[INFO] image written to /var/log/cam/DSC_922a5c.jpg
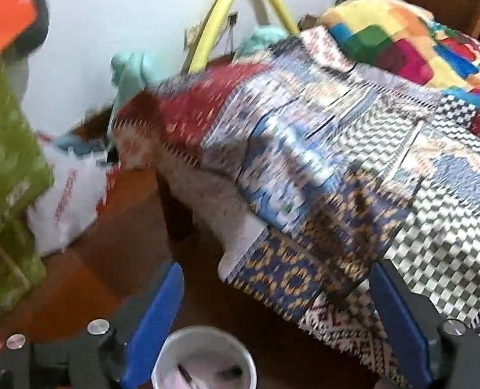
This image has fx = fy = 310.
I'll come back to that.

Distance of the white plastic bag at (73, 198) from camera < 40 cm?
no
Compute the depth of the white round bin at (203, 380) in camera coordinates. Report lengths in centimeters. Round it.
61 cm
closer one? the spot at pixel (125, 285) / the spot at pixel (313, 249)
the spot at pixel (313, 249)
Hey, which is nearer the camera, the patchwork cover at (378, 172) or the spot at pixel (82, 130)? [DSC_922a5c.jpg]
the patchwork cover at (378, 172)
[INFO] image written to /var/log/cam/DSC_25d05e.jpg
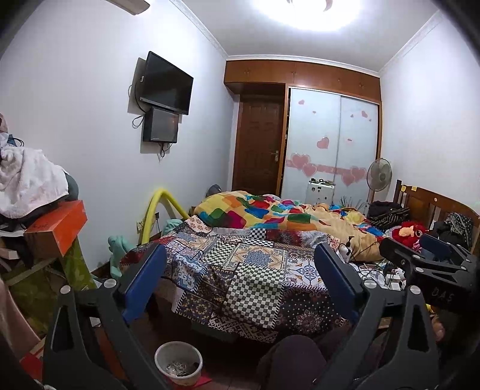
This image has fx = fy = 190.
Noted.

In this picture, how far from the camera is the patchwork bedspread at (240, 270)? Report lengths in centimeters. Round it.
68 cm
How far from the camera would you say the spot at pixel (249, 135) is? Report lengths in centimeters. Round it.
329 cm
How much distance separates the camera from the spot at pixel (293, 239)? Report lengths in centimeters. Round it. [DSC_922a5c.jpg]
42 cm
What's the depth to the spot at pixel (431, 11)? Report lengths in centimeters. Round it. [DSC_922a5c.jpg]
208 cm
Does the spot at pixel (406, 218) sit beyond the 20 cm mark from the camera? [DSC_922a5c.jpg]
yes
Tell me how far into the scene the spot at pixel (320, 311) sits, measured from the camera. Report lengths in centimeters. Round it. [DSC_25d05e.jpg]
52 cm
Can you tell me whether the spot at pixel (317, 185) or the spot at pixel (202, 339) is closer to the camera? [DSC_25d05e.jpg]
the spot at pixel (202, 339)
